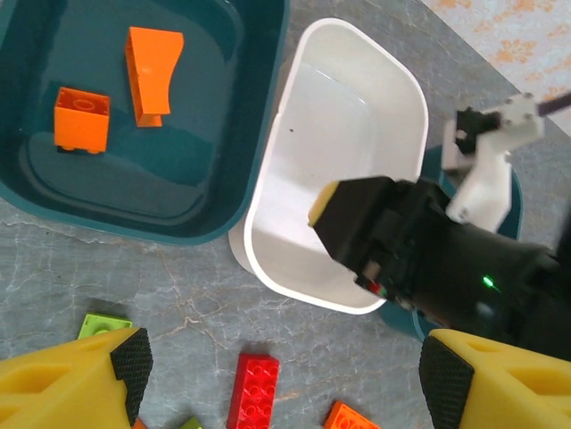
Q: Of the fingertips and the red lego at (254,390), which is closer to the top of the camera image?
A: The fingertips are nearer the top of the camera image than the red lego at (254,390).
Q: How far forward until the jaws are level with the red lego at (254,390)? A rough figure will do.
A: It's 13 centimetres.
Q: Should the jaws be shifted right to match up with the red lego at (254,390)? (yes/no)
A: no
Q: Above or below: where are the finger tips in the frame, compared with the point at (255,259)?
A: In the frame, the finger tips are below the point at (255,259).
